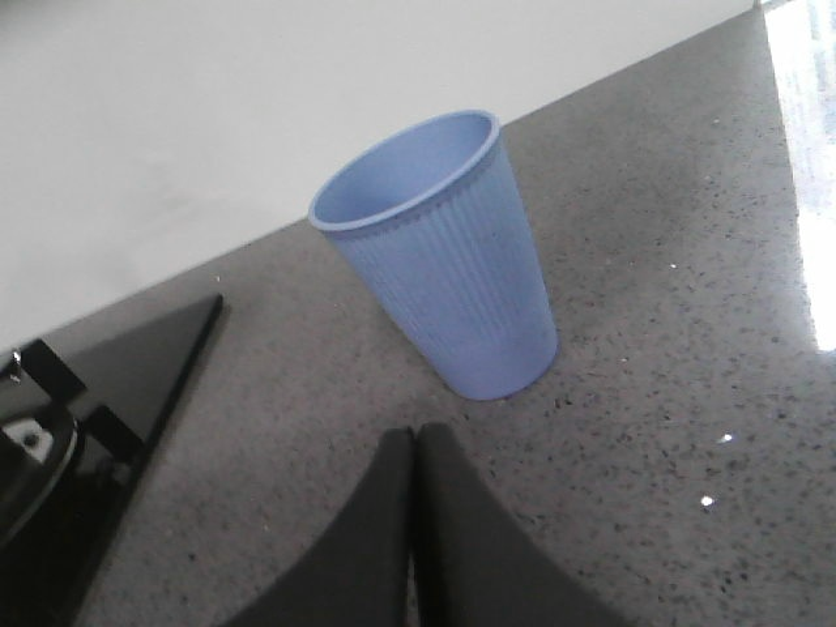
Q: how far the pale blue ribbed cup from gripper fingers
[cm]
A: 11.7 centimeters.
